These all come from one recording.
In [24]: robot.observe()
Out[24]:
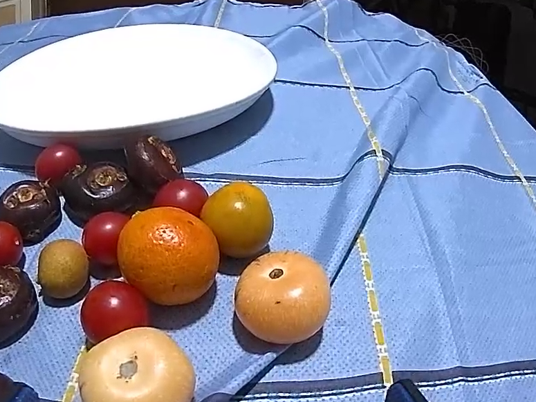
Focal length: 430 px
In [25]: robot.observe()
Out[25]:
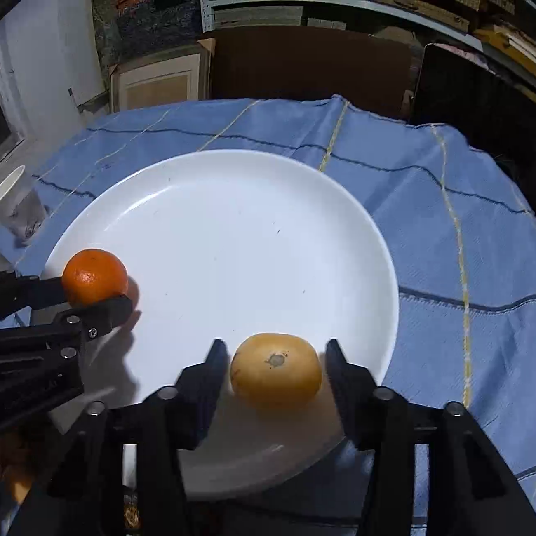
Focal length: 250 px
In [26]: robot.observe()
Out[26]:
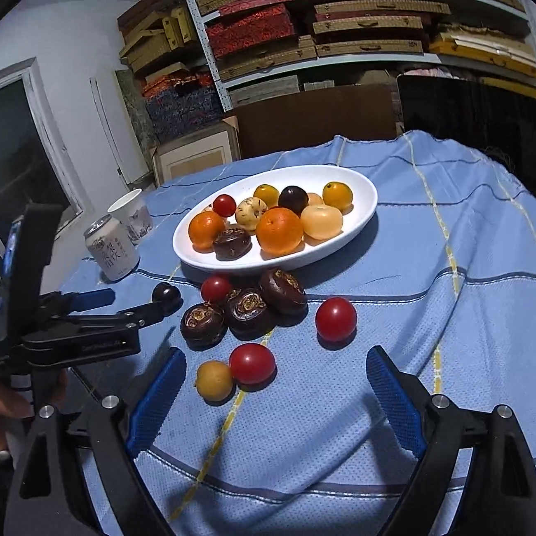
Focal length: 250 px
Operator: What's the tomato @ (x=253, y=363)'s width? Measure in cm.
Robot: 3.1 centimetres
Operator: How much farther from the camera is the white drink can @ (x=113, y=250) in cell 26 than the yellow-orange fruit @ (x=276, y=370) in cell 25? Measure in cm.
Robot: 20.4 centimetres
